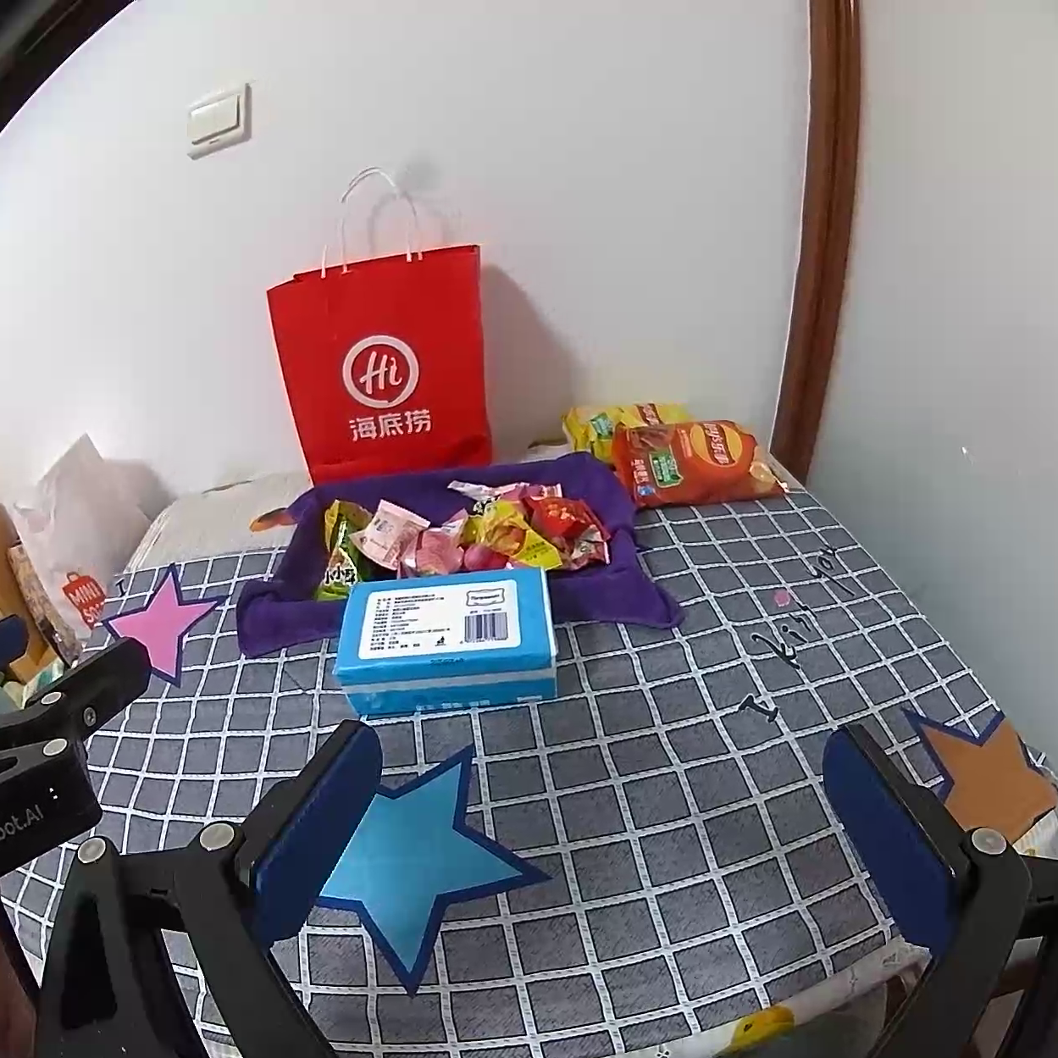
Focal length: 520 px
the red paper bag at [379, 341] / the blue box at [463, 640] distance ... 0.34 m
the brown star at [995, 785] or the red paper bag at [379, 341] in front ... The brown star
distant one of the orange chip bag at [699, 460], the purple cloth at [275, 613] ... The orange chip bag
